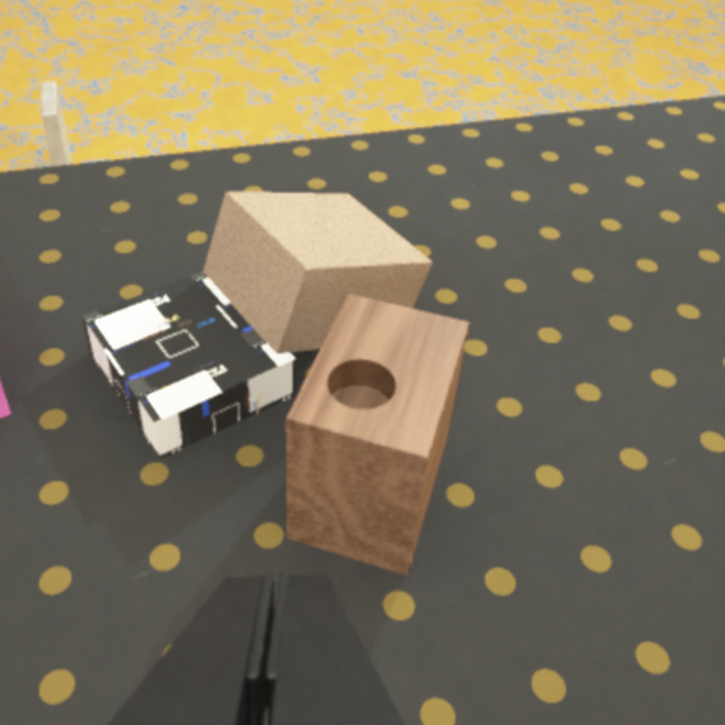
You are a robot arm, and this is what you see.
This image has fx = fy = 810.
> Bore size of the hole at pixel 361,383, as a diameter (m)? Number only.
0.027
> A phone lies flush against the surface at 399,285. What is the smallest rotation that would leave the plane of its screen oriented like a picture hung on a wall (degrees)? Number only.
0
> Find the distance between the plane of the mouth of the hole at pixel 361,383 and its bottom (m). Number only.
0.015
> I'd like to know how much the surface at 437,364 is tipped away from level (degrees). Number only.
0
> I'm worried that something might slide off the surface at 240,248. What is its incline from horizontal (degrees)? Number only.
70
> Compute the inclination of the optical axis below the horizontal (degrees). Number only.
45
